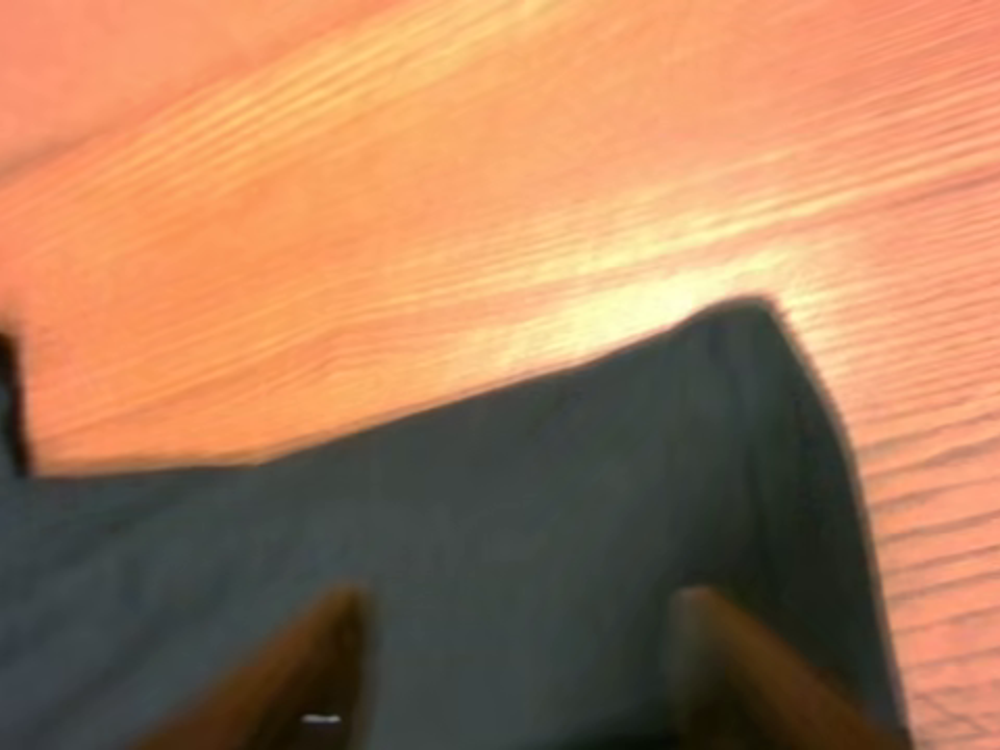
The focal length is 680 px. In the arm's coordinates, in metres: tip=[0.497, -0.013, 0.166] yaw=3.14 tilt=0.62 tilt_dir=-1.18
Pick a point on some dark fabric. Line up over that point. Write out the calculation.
Dark fabric: at (634, 478)
Where the gripper would land: (638, 523)
Offset right in the picture ≈ -0.001 m
Offset up in the picture ≈ 0.018 m
Picture right, in the arm's axes = (cos(yaw), sin(yaw)) = (cos(3.14), sin(3.14)) = (-1.000, 0.002)
Picture up, in the arm's axes = (-sin(yaw), cos(yaw)) = (-0.002, -1.000)
Move = offset right × picture right + offset up × picture up = -0.001 × (-1.000, 0.002) + 0.018 × (-0.002, -1.000) = (0.001, -0.018) m
Target = tip + move = (0.497, -0.013) + (0.001, -0.018) = (0.498, -0.031) m
Length of the move = √(0.001² + (-0.018)²) = 0.018 m
Lined up to begin with (within 0.02 m)? 0.018 < 0.02, so yes
